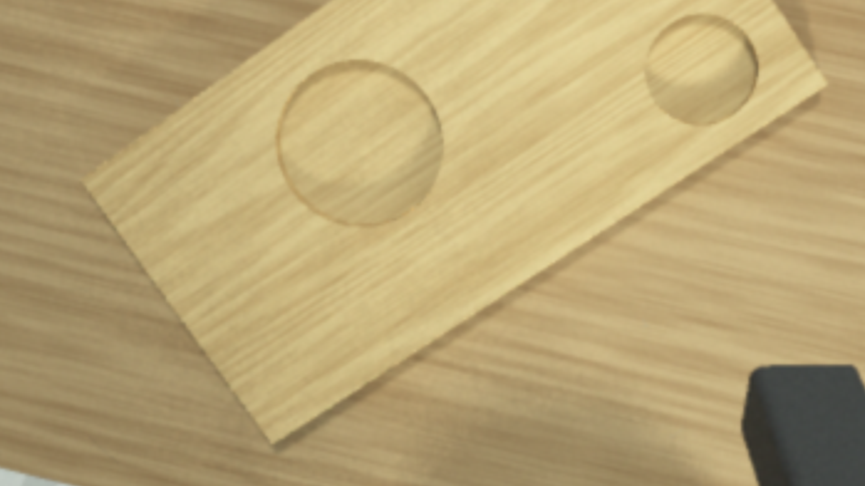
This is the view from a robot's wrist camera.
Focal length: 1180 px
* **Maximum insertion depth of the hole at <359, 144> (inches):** 0.2
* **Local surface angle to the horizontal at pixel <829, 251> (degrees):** 0
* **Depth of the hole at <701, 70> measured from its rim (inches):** 0.2
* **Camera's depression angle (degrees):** 75
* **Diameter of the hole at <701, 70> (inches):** 1.1
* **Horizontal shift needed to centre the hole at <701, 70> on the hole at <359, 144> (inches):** 3.4
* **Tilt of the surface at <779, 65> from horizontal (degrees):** 0
